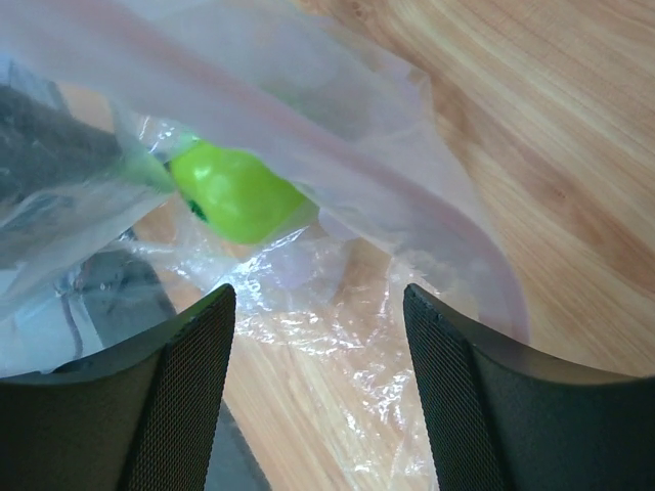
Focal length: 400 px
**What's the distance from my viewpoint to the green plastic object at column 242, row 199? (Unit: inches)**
7.5

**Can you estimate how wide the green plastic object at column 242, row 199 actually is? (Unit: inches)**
2.3

